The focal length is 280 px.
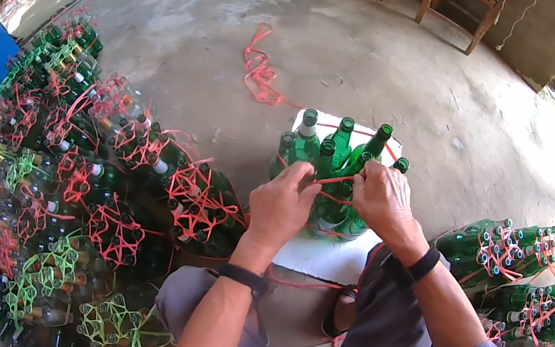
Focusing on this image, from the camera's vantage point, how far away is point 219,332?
1.010ft

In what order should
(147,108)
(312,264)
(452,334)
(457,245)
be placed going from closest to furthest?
1. (452,334)
2. (312,264)
3. (457,245)
4. (147,108)

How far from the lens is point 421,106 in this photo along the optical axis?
1.107m

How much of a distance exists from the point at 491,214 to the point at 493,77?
985mm

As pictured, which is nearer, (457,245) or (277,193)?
(277,193)

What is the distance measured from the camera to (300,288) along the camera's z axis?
0.790 m

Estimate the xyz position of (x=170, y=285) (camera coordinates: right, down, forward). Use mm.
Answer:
(-164, 166, 369)

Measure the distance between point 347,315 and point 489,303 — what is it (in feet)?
1.766

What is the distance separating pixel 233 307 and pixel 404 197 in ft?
0.906

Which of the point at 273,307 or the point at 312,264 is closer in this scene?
the point at 312,264

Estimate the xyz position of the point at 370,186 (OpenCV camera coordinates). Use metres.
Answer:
(0.127, 0.016, 0.360)

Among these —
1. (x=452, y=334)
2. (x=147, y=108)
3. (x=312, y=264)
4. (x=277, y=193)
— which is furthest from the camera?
(x=147, y=108)

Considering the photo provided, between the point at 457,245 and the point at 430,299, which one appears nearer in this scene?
the point at 430,299

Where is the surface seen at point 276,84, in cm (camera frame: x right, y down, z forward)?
(-0.7, -38.3, 113.3)

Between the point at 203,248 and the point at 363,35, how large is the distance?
4.304 feet

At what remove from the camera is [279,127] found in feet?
3.403

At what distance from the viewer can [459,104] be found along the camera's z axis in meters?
1.141

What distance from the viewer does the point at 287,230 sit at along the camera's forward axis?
0.383 meters

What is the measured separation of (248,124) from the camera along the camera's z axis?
104.6cm

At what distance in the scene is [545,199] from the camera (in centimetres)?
93.0

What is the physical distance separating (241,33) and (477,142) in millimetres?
1292

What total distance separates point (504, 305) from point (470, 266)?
0.796ft

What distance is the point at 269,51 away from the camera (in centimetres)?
122.5
